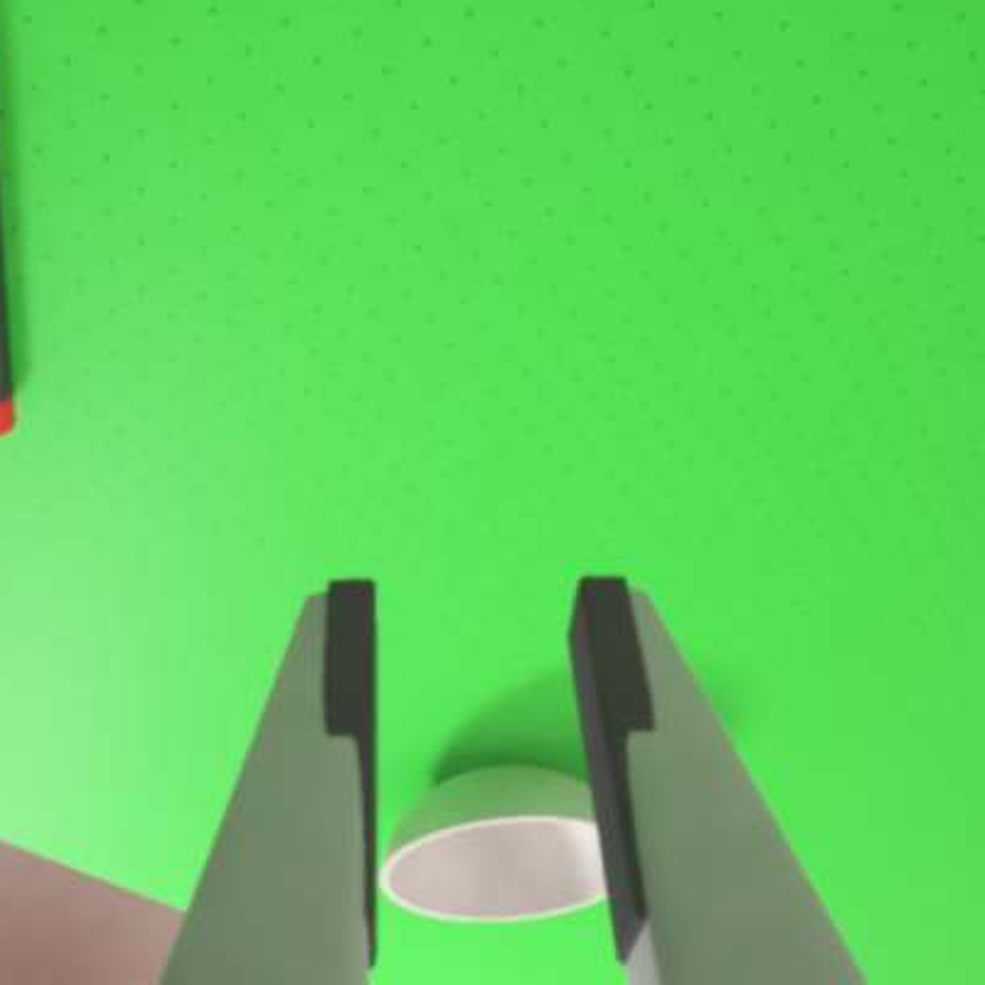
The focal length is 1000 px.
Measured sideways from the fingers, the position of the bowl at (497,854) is 1.3 inches to the right.
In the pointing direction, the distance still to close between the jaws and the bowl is 3.8 inches.
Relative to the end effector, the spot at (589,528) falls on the right.
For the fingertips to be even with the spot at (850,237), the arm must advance 4.3 inches.
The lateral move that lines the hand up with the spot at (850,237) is 3.5 inches to the right.
